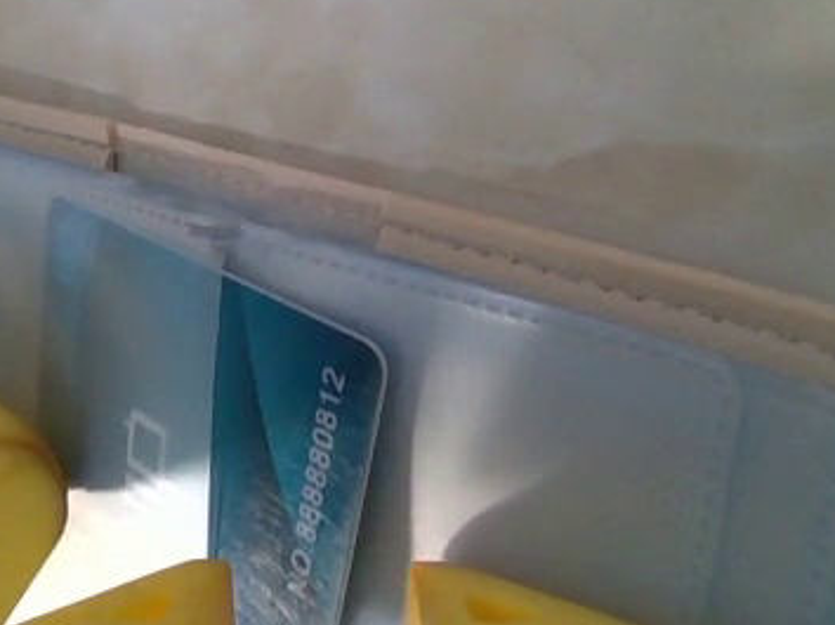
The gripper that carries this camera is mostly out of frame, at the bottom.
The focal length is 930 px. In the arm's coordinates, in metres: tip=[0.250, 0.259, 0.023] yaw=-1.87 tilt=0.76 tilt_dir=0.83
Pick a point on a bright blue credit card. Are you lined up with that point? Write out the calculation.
Bright blue credit card: at (298, 399)
Spot straight below the gripper: (354, 588)
Error right in the image ≈ -0.007 m
Error up in the image ≈ 0.020 m
Image right, in the arm's axes = (cos(yaw), sin(yaw)) = (cos(-1.87), sin(-1.87)) = (-0.295, -0.956)
Image up, in the arm's axes = (-sin(yaw), cos(yaw)) = (0.956, -0.295)
Move = error right × image right + error up × image up = -0.007 × (-0.295, -0.956) + 0.020 × (0.956, -0.295) = (0.021, 0.001) m
Goal = tip + move = (0.250, 0.259) + (0.021, 0.001) = (0.271, 0.260) m
Length of the move = √(0.021² + 0.001²) = 0.021 m
Lined up (within 0.02 m)? 0.021 ≥ 0.02, so no
